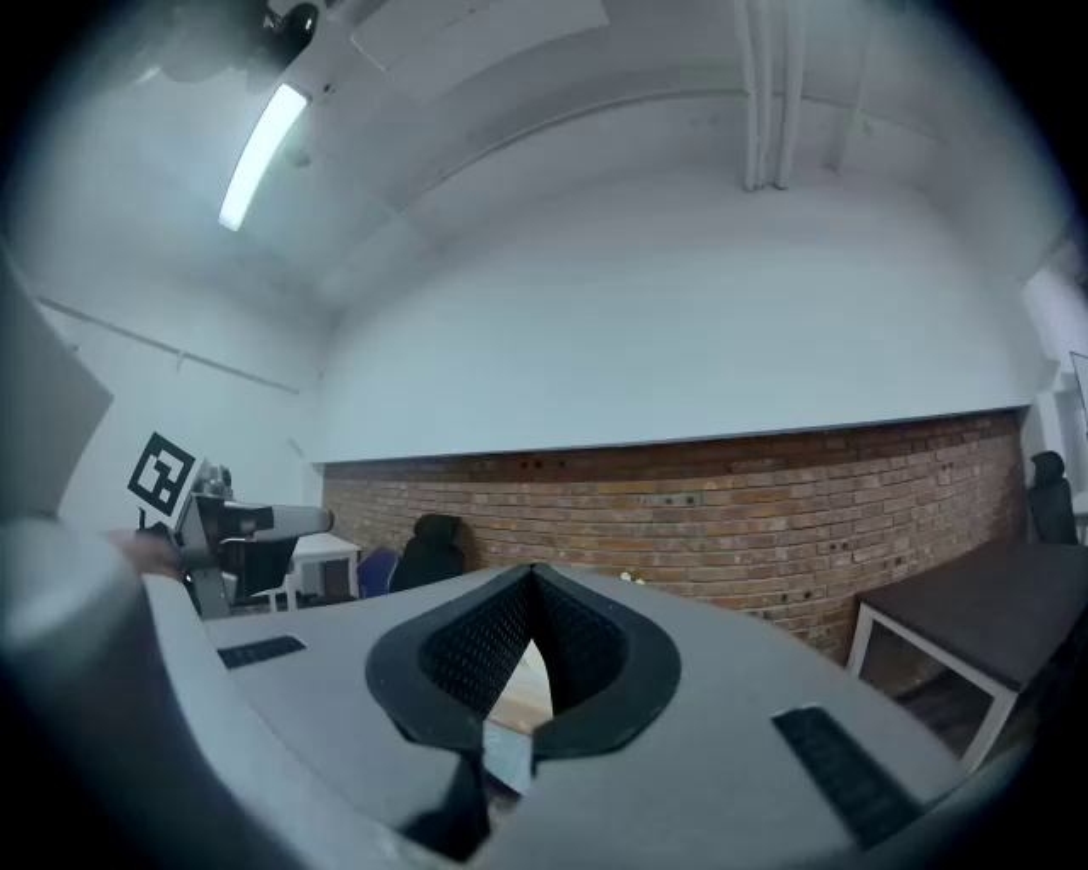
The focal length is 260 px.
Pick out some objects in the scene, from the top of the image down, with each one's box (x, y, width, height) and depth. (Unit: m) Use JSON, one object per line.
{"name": "black office chair", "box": [389, 515, 75, 78], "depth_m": 1.169}
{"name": "white table", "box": [265, 534, 94, 78], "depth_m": 1.479}
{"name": "blue chair", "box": [357, 547, 41, 51], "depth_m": 1.413}

